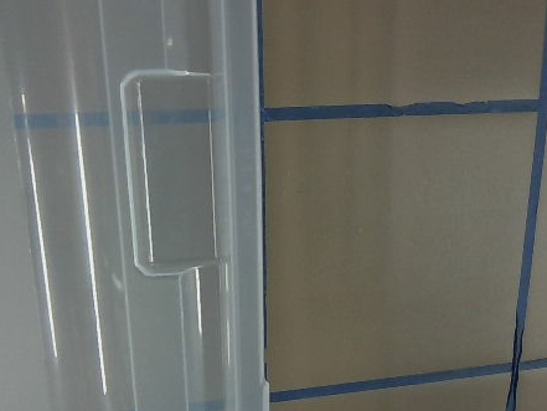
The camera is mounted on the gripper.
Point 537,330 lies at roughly 52.9 cm from the camera.
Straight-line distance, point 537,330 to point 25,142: 46.3 cm.
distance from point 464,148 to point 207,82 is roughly 21.2 cm
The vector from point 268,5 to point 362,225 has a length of 18.3 cm.
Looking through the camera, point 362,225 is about 46.8 cm away.
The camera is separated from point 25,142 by 40.0 cm.
